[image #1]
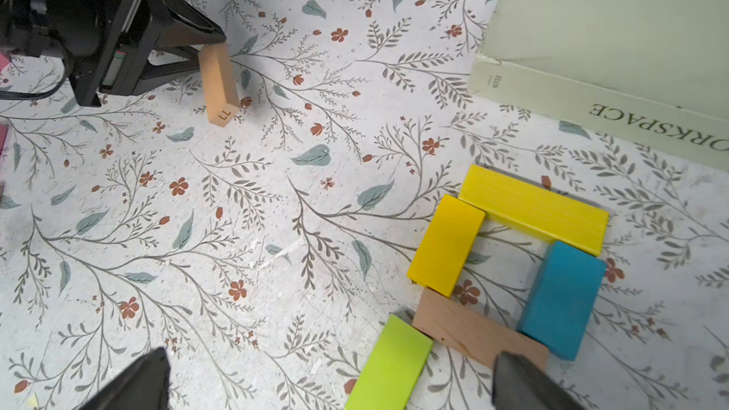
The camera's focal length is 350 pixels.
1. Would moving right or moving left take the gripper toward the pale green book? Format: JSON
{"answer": "right"}
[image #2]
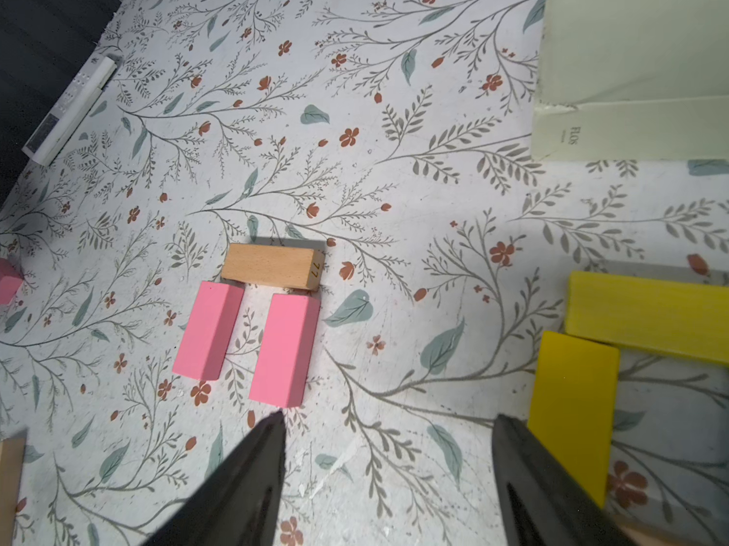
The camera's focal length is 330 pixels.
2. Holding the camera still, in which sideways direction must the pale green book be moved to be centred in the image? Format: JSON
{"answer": "left"}
